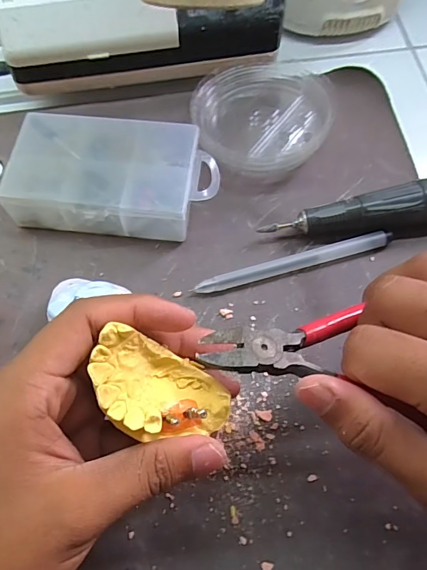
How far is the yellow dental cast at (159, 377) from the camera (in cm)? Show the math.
Opposite edges: (91, 351), (224, 426)
Physical size across the line of sight ≈ 6.3 cm
Size in pixels = √((224 - 91)² + (426 - 351)²) = 153 px
Focal length ≈ 420 px
Distance from the camera = focal length · physical size / size in pixels = 420 · 6.3 / 153 = 17.3 cm
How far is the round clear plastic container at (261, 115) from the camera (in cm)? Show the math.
Opposite edges: (190, 117), (333, 117)
Physical size across the line of sight ≈ 10.0 cm
Size in pixels = 333 - 190 = 143 px
Distance from the camera = focal length · physical size / size in pixels = 420 · 10.0 / 143 = 29.4 cm
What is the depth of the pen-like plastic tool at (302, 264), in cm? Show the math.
Opposite edges: (191, 291), (390, 237)
Physical size across the line of sight ≈ 12.9 cm
Size in pixels = √((390 - 191)² + (291 - 237)²) = 206 px
Distance from the camera = focal length · physical size / size in pixels = 420 · 12.9 / 206 = 26.3 cm
